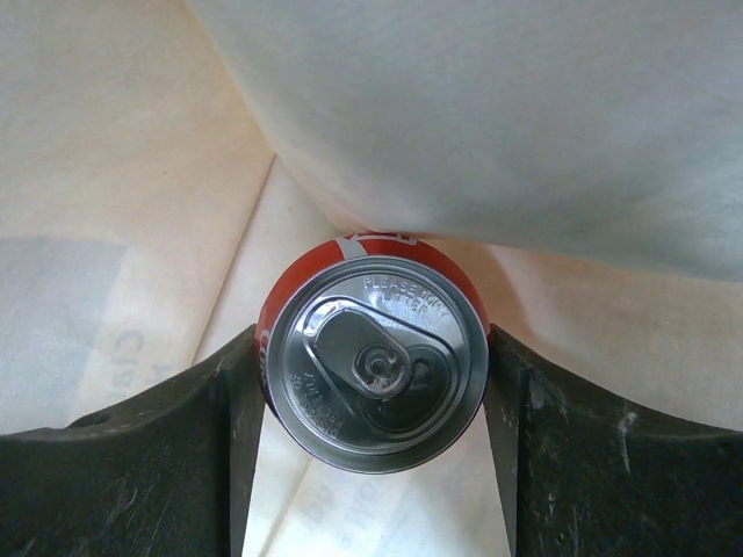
How wide is the can where the fingers would close on it (cm)? Roughly is fine. Spell it out. Six centimetres
From where this photo was taken, how far away is the can (cm)? Roughly is fine. Spell it out. Eleven centimetres
